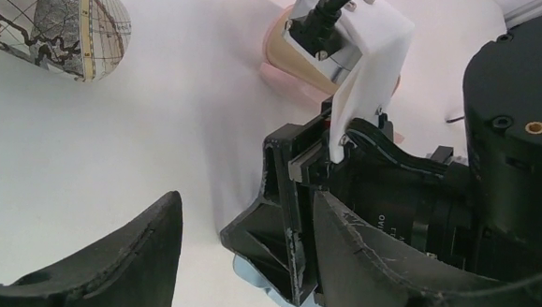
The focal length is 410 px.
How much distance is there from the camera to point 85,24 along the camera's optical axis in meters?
0.223

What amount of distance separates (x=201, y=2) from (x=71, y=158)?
0.173 metres

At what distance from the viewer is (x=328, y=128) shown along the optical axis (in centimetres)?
20.1

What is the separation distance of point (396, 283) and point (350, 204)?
12.3cm

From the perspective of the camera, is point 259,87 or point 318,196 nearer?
point 318,196

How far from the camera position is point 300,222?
0.198m

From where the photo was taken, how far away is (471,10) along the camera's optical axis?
0.765m

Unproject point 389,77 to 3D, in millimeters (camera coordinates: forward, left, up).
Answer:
(192, -56, 36)

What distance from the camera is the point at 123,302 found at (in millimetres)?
78

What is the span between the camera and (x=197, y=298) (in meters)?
0.261

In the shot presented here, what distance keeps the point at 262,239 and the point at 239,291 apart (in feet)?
0.205

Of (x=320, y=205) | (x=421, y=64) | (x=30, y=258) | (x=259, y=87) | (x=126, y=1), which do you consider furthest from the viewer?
(x=421, y=64)

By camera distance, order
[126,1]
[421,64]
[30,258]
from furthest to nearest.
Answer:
[421,64]
[126,1]
[30,258]

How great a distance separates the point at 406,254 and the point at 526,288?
2.05 inches

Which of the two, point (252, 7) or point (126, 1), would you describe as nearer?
point (126, 1)

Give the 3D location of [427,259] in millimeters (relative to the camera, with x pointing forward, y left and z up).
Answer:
(88, -34, -23)

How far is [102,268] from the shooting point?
0.079 meters

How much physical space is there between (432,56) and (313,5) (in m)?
0.483

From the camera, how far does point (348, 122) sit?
18.2cm

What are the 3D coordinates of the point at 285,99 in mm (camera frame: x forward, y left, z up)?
(366, -13, 48)

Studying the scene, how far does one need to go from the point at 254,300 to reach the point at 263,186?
0.398ft

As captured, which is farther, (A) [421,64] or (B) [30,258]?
(A) [421,64]

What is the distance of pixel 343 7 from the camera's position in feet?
0.516
